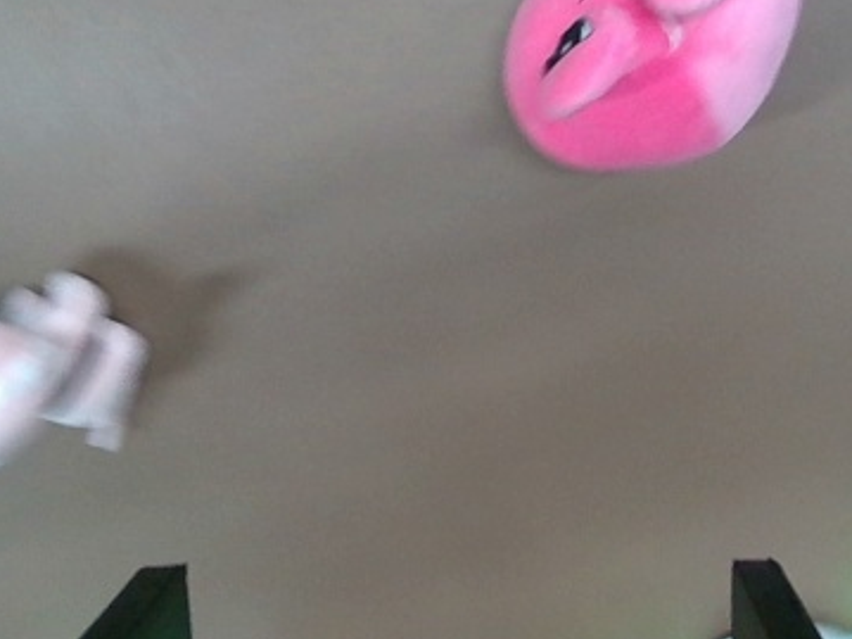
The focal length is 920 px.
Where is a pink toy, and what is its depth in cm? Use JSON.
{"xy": [651, 34], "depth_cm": 47.2}
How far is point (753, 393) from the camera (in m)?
0.700
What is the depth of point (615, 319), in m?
0.697
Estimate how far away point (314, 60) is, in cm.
66.3
